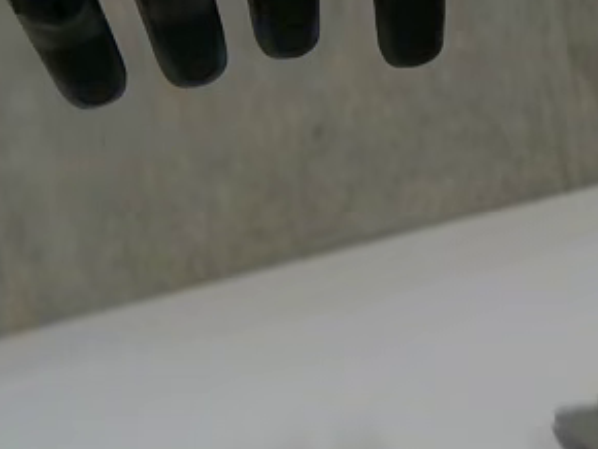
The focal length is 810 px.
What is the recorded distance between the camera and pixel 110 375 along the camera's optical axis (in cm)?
52.2

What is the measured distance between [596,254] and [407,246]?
0.18 metres

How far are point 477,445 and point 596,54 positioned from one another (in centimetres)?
46.7

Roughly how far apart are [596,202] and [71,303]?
436mm

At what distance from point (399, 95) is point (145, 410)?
34.7 cm

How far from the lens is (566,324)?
0.40 meters

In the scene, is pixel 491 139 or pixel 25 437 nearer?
pixel 25 437

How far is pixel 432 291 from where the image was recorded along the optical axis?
51.7 cm

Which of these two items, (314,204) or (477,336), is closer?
(477,336)

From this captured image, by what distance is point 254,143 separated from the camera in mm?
676

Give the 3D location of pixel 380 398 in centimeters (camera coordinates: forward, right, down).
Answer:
(37.7, 3.8, 8.2)

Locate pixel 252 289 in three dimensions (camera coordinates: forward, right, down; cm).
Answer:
(63.6, -3.4, 5.1)

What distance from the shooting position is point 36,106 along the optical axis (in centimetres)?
66.6

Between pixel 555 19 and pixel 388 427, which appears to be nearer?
pixel 388 427

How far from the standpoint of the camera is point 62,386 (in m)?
0.53

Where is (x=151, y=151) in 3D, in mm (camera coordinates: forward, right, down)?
(674, -113, -56)

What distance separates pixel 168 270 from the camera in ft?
2.27

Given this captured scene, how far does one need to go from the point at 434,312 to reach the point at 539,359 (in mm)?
111

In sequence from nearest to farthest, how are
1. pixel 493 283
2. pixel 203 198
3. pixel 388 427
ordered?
pixel 388 427, pixel 493 283, pixel 203 198

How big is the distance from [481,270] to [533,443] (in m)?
0.24

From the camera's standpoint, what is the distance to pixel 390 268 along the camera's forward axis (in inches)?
23.41

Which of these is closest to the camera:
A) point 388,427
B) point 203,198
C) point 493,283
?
point 388,427

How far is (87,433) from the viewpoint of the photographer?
44.0cm
